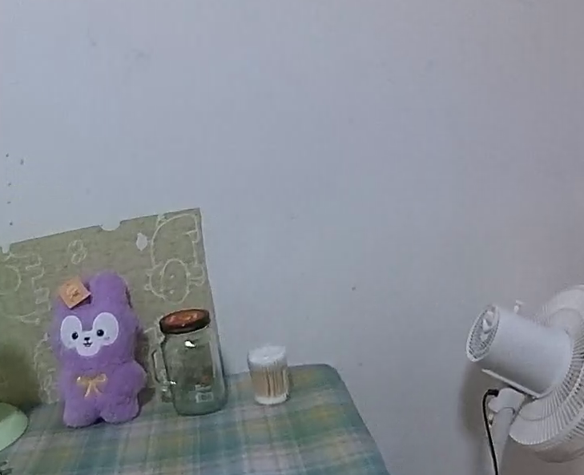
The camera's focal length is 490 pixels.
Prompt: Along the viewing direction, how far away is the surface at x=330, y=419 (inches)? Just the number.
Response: 24.4

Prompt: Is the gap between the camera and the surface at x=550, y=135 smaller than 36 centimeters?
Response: nope

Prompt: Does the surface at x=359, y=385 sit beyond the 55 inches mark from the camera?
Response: nope

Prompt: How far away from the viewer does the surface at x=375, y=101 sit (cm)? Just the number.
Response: 76.9

